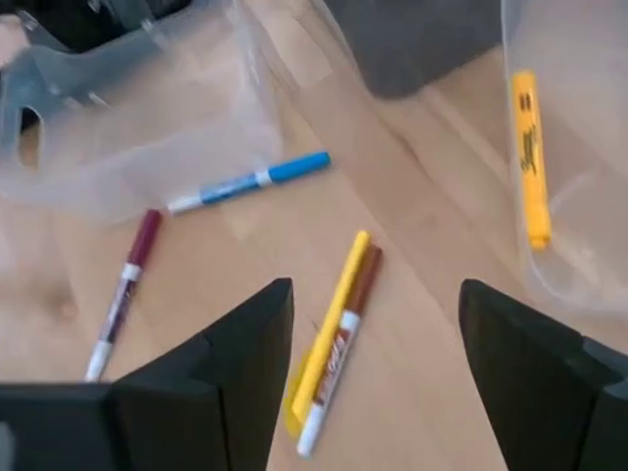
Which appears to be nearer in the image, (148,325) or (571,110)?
(571,110)

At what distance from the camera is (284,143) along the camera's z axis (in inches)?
13.45

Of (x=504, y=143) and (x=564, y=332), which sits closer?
(x=564, y=332)

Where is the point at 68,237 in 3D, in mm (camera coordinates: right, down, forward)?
(-213, 2, 381)

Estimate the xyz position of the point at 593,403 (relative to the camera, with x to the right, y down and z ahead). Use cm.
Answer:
(4.0, 2.4, 5.7)

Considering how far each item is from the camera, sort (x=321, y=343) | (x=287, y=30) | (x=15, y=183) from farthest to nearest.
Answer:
(x=287, y=30)
(x=15, y=183)
(x=321, y=343)

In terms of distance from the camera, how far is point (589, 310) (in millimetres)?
238

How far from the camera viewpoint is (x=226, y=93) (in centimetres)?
37.9

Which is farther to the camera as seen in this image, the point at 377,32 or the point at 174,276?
the point at 174,276

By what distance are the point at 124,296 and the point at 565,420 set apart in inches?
13.04

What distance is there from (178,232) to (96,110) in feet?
0.536

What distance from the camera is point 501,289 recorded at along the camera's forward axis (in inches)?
10.11

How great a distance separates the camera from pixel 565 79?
0.939 ft

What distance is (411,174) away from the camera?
0.300 metres

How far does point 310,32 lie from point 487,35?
154mm

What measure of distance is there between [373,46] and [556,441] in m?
0.250

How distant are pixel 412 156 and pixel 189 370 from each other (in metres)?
0.269

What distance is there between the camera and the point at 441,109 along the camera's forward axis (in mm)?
310

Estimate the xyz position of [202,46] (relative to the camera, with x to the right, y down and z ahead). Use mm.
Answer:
(-106, -180, 409)

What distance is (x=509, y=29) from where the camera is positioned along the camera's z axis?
0.303m

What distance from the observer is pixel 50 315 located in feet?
1.175

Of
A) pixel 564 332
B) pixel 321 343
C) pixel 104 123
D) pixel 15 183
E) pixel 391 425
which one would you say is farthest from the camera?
pixel 104 123

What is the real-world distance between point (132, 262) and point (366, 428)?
21.4 cm
